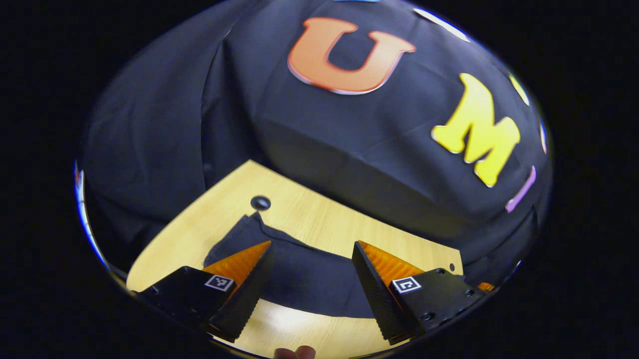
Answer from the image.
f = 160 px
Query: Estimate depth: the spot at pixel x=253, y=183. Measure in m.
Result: The depth is 0.459 m.
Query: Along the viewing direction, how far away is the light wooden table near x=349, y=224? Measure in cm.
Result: 47.6 cm.
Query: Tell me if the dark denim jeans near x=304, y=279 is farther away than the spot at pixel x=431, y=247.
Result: no
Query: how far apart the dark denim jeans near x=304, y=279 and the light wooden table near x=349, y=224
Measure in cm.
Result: Straight line: 24.9 cm.
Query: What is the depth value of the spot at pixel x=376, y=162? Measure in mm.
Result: 423 mm or so.
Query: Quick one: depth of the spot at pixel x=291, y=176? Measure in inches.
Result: Somewhere near 21.1 in.
